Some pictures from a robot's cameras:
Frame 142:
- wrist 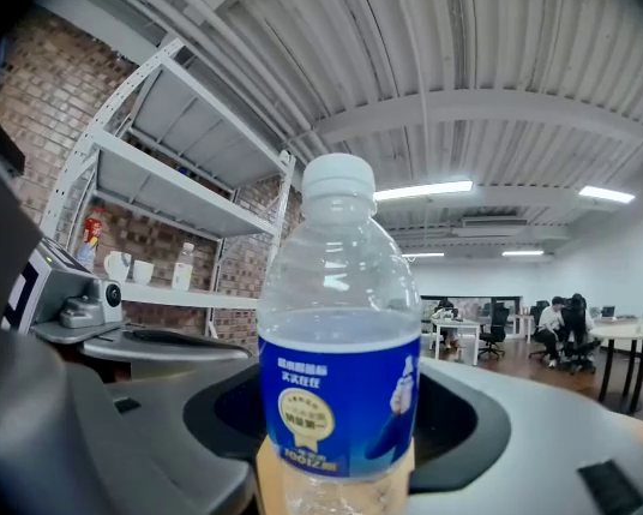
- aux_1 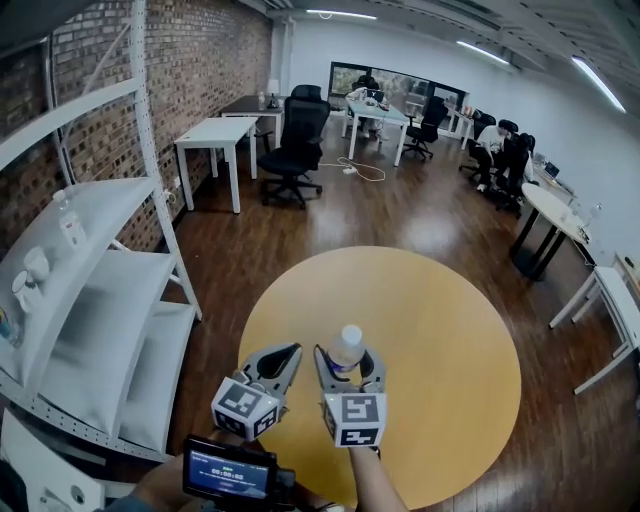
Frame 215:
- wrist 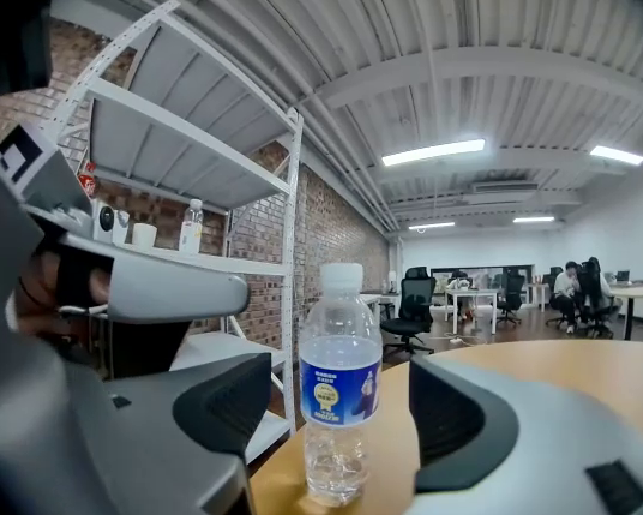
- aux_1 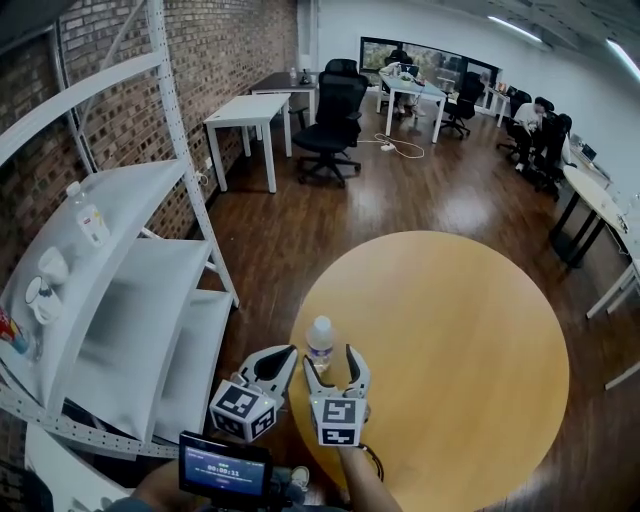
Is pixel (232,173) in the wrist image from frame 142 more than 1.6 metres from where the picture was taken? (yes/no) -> No.
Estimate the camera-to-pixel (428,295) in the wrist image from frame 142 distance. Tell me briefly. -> Roughly 3.80 metres from the viewpoint.
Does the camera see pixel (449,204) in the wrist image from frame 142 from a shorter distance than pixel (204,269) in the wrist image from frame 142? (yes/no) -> No.
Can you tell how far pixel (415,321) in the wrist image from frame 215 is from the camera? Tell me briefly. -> 1.87 metres.
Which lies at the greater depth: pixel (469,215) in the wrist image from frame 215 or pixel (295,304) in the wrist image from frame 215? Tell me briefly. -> Pixel (469,215) in the wrist image from frame 215 lies farther out.
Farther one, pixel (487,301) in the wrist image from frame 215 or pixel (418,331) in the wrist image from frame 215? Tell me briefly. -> That's pixel (487,301) in the wrist image from frame 215.
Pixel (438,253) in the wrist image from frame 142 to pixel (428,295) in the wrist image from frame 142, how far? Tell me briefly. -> Somewhere around 1.04 metres.
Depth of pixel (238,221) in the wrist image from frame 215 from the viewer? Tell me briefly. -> 1.14 metres, roughly.
